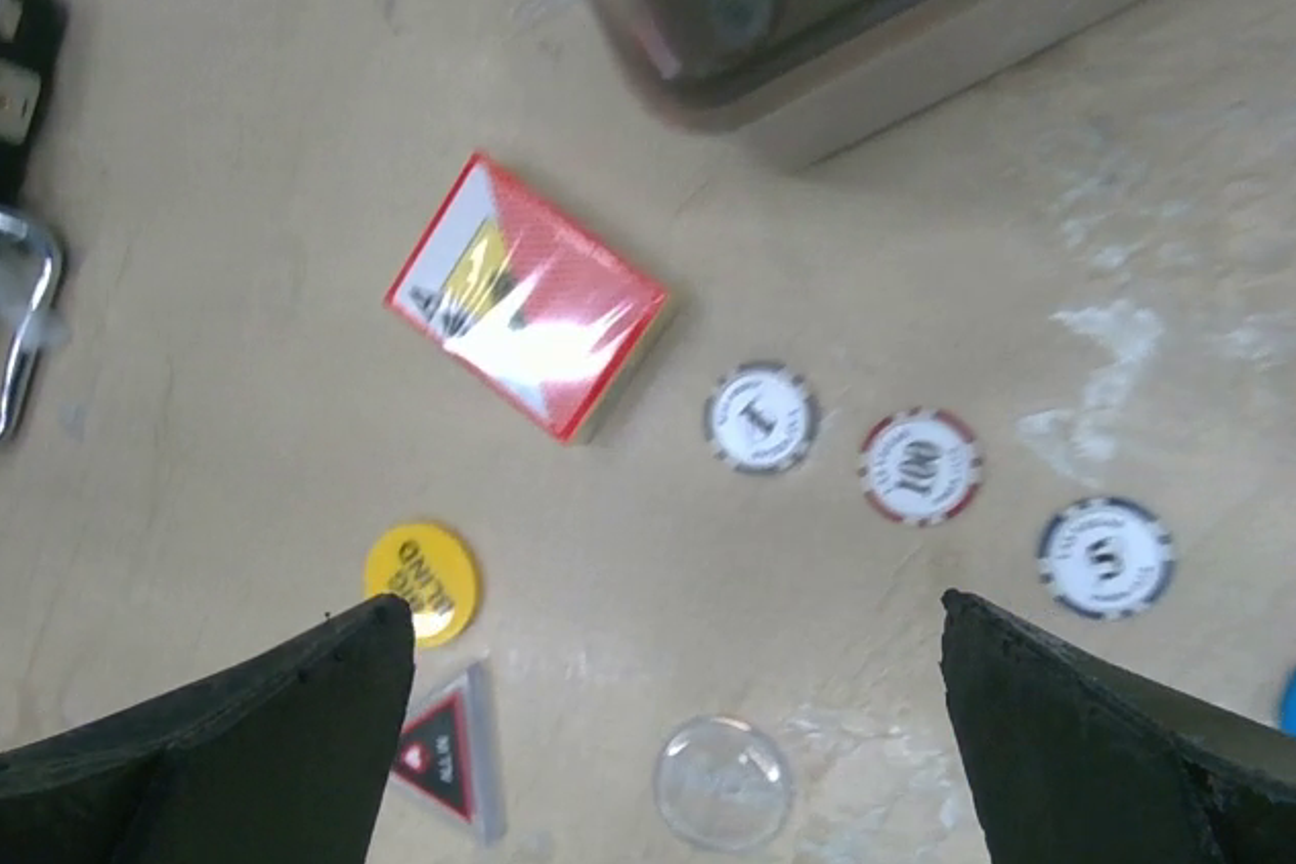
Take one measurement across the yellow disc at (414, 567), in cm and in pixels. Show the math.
True span ≈ 4.9 cm
Opposite edges: (382, 536), (468, 621)
Span in pixels = √((468 − 382)² + (621 − 536)²) = 121 px
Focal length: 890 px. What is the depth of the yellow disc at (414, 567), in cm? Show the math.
Depth = focal length × true span ÷ span in pixels = 890 × 4.9 ÷ 121 = 36.0 cm
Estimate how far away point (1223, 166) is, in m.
0.273
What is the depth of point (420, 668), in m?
0.359
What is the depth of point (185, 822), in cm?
7.8
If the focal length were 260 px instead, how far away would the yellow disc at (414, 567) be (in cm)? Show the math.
Depth = focal length × true span ÷ span in pixels = 260 × 4.9 ÷ 121 = 10.5 cm
